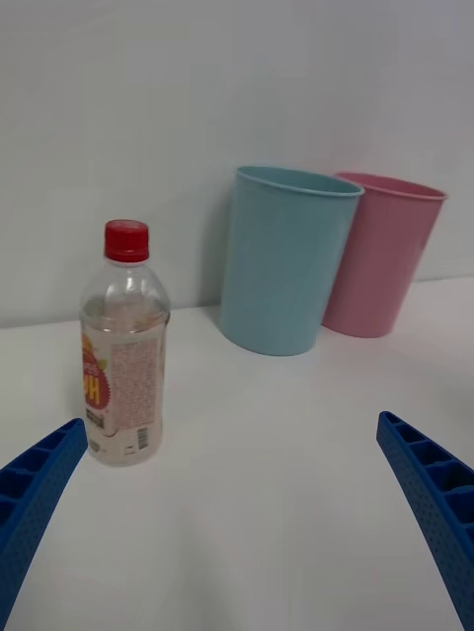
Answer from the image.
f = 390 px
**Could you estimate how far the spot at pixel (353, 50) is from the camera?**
20.5 in.

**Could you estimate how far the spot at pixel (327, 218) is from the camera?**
17.3 in.

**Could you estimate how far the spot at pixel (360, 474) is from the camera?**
13.9 in.

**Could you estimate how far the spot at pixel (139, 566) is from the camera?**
10.2 in.

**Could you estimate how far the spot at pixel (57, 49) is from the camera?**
15.6 in.

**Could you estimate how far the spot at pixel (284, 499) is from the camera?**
12.6 in.

